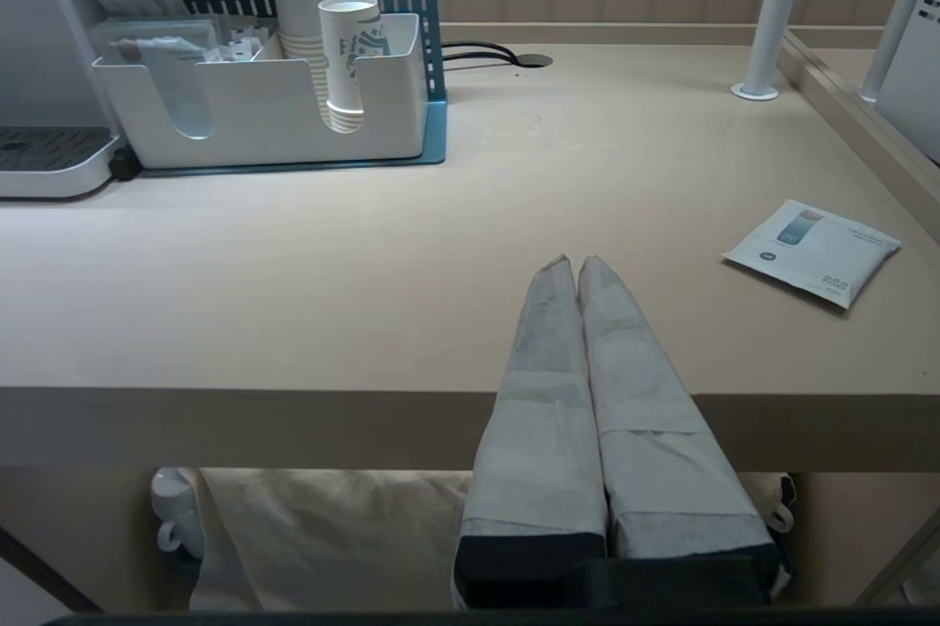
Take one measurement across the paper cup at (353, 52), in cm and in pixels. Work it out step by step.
Physical size ≈ 5.5 cm
Edge pixels: (326, 56), (388, 48)
Apparent size = √((388 − 326)² + (56 − 48)²) = 63 px
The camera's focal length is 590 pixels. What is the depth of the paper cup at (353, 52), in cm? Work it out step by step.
Depth = focal length × physical size / apparent size = 590 × 5.5 / 63 = 51.5 cm
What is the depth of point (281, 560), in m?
0.71
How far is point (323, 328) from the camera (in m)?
0.41
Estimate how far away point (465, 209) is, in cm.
51.9
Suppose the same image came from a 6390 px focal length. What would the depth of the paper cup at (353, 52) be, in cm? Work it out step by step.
Depth = focal length × physical size / apparent size = 6390 × 5.5 / 63 = 557.9 cm
